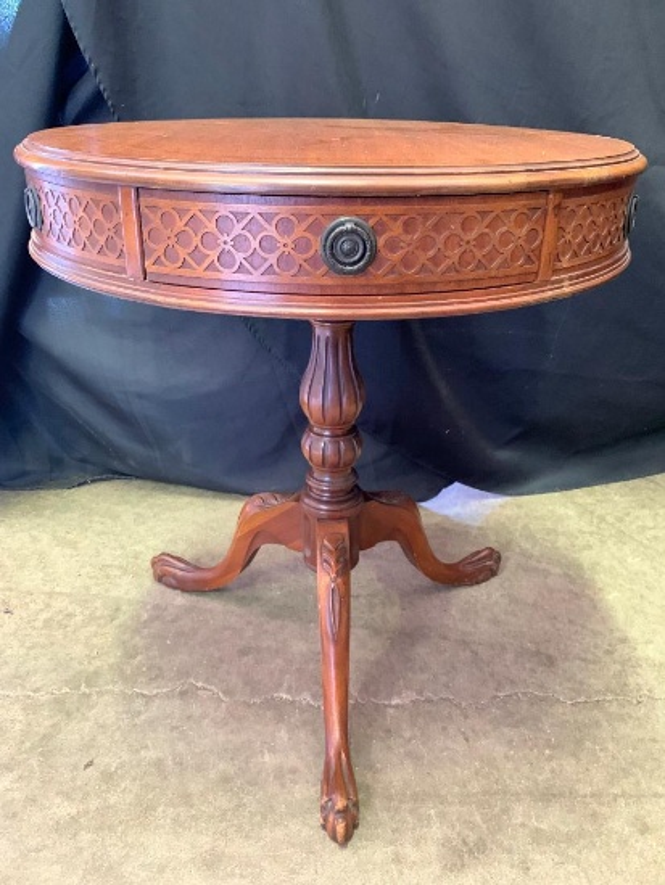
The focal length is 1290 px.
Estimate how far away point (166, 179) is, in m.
1.095
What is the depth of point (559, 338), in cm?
187.3
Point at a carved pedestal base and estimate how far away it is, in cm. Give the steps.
Location: (332, 544)
Edges: (327, 322), (342, 843)
Span in the image = √((342 − 327)² + (843 − 322)²) = 521 px
Real span ≈ 59.7 cm
Distance = focal length × real span / span in the image = 1290 × 59.7 / 521 = 147.8 cm
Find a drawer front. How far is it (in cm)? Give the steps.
Location: (303, 224)
Edges: (142, 240), (541, 243)
Span in the image = √((541 − 142)² + (243 − 240)²) = 399 px
Real span ≈ 34.3 cm
Distance = focal length × real span / span in the image = 1290 × 34.3 / 399 = 110.9 cm
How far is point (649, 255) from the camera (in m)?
1.820
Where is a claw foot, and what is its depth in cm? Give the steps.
Location: (338, 800)
Edges: (337, 755), (340, 843)
Span in the image = √((340 − 337)² + (843 − 755)²) = 88 px
Real span ≈ 9.1 cm
Distance = focal length × real span / span in the image = 1290 × 9.1 / 88 = 133.4 cm
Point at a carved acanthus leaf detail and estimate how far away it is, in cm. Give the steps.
Location: (335, 575)
Edges: (334, 639), (335, 535)
Span in the image = √((335 − 334)² + (639 − 535)²) = 104 px
Real span ≈ 11.7 cm
Distance = focal length × real span / span in the image = 1290 × 11.7 / 104 = 145.1 cm
